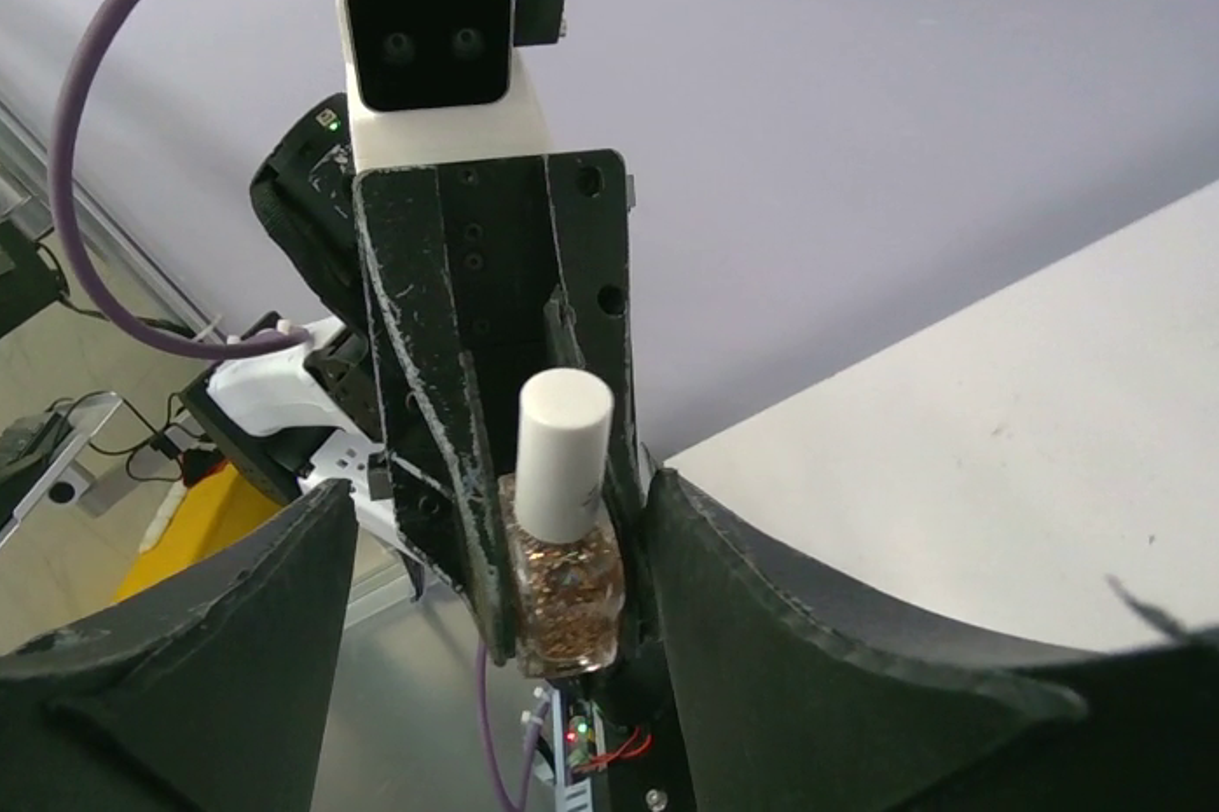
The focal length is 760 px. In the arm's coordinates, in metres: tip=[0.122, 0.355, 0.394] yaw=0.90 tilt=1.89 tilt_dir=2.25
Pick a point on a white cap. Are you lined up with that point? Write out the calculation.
White cap: pixel (566, 402)
Spot straight below the gripper: (519, 508)
Gap right in the image ≈ 0.024 m
Gap up in the image ≈ -0.012 m (measured parallel to the ground, though from here the point appears above the landing spot)
Image right, in the arm's axes = (cos(yaw), sin(yaw)) = (cos(0.90), sin(0.90)) = (0.622, 0.783)
Image up, in the arm's axes = (-sin(yaw), cos(yaw)) = (-0.783, 0.622)
Move = gap right × image right + gap up × image up = 0.024 × (0.622, 0.783) + (-0.012) × (-0.783, 0.622) = (0.024, 0.011) m
Target = tip + move = (0.122, 0.355) + (0.024, 0.011) = (0.146, 0.366) m
Distance to move = √(0.024² + 0.011²) = 0.026 m
Lined up (within 0.02 m)? 0.026 ≥ 0.02, so no
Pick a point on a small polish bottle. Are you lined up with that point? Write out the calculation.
Small polish bottle: pixel (561, 536)
Spot straight below the gripper: (519, 508)
Gap right in the image ≈ 0.007 m
Gap up in the image ≈ -0.012 m
Image right, in the arm's axes = (cos(yaw), sin(yaw)) = (cos(0.90), sin(0.90)) = (0.622, 0.783)
Image up, in the arm's axes = (-sin(yaw), cos(yaw)) = (-0.783, 0.622)
Move = gap right × image right + gap up × image up = 0.007 × (0.622, 0.783) + (-0.012) × (-0.783, 0.622) = (0.014, -0.002) m
Target = tip + move = (0.122, 0.355) + (0.014, -0.002) = (0.136, 0.353) m
Distance to move = √(0.014² + (-0.002)²) = 0.014 m
Lined up (within 0.02 m)? 0.014 < 0.02, so yes
